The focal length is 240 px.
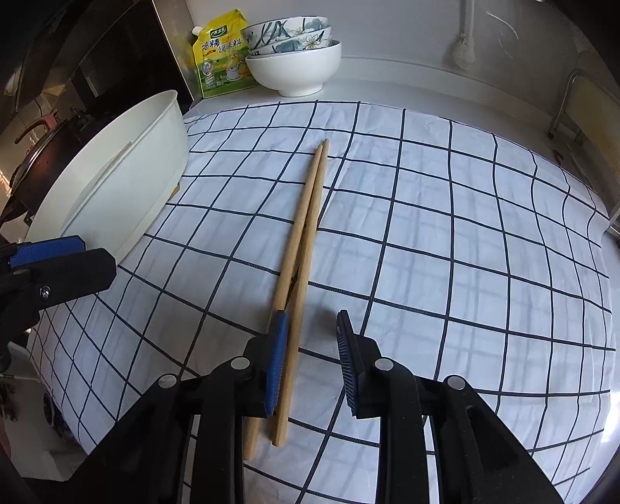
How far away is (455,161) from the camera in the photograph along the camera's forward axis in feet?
0.57

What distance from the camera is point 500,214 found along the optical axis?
0.476 ft

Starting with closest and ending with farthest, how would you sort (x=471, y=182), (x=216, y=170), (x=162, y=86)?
(x=471, y=182) → (x=216, y=170) → (x=162, y=86)

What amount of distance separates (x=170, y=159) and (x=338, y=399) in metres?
0.23

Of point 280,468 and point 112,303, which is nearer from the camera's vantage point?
point 280,468

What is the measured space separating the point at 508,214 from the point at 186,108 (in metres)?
0.53

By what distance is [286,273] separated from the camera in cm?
14.1

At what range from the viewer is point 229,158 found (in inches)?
8.54

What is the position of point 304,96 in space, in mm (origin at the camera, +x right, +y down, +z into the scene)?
(-10, -241, 280)

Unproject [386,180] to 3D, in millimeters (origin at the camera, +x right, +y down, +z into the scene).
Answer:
(59, -66, 173)

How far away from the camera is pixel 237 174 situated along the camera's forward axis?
200mm

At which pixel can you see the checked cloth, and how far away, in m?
(446,233), 0.145 m

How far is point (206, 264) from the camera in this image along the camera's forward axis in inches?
6.19

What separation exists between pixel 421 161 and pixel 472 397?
18.7 centimetres

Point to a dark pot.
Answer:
(35, 155)

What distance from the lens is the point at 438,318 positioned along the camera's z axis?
0.394 ft

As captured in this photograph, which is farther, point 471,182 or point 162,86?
point 162,86

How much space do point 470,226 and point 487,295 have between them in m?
0.05

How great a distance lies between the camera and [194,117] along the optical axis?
0.29m
